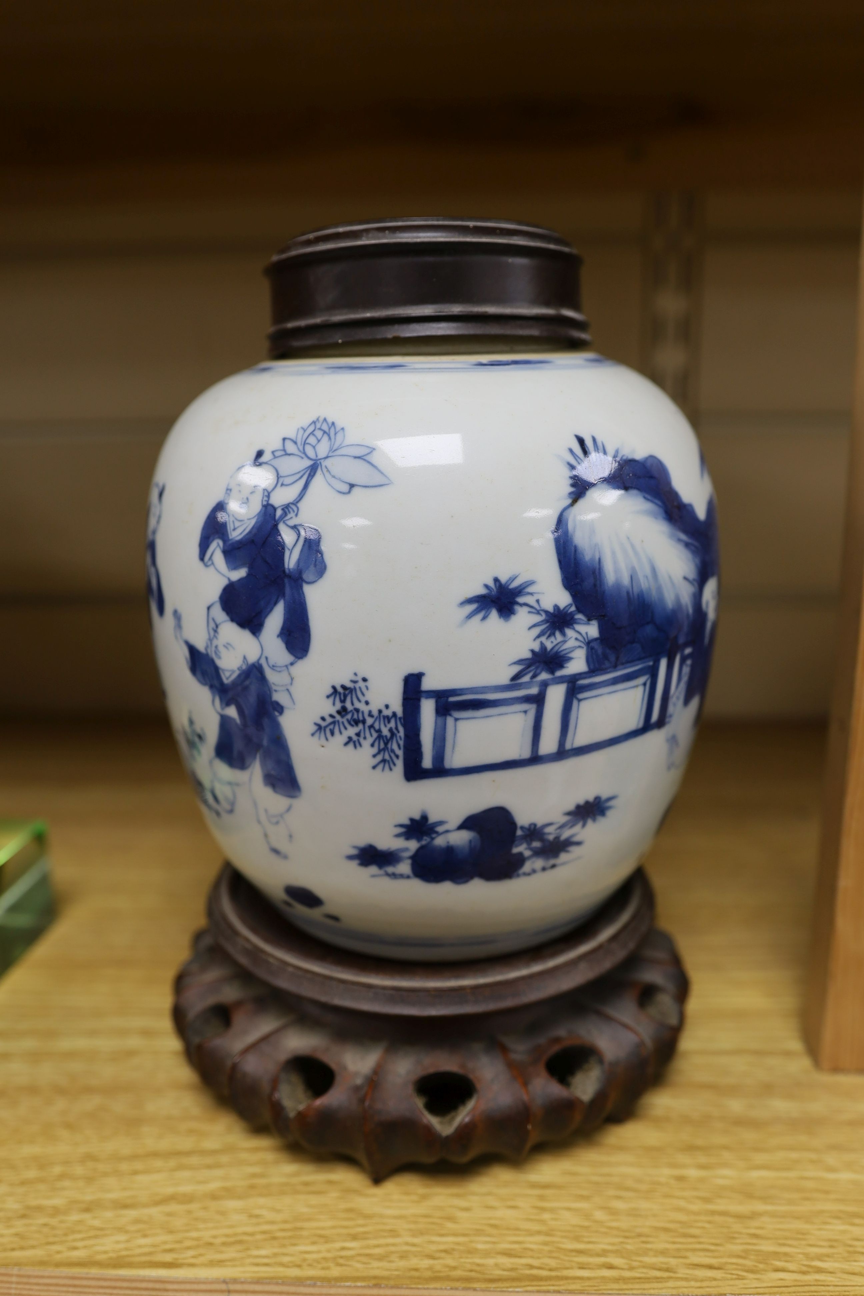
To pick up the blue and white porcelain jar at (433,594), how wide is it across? approximately 15.8 cm
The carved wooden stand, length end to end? approximately 15.3 cm
